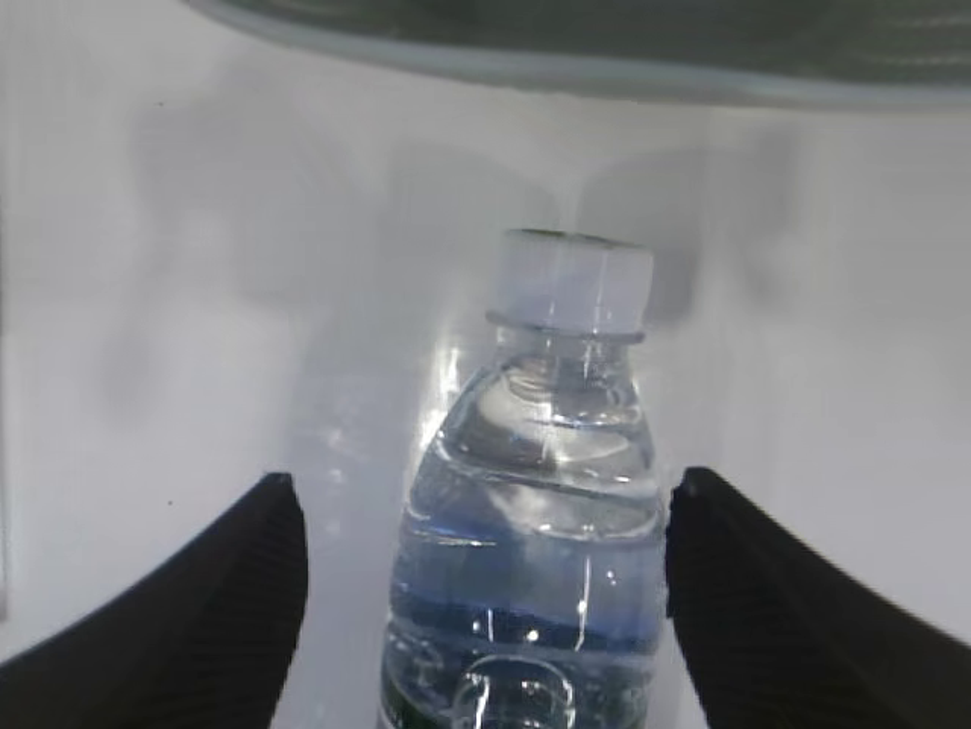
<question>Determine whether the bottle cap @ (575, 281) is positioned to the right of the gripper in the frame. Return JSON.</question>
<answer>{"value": true}</answer>
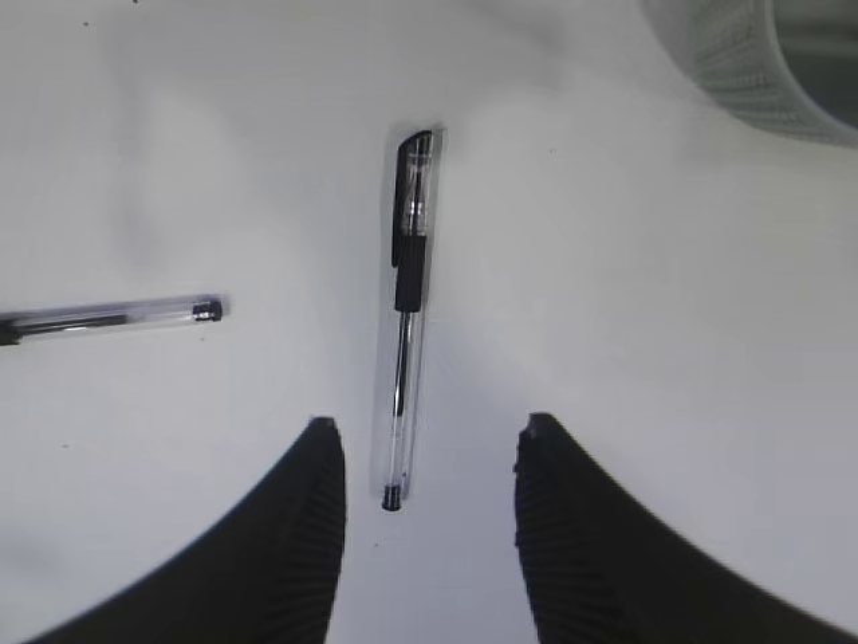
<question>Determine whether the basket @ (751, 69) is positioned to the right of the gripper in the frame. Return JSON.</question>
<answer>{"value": true}</answer>
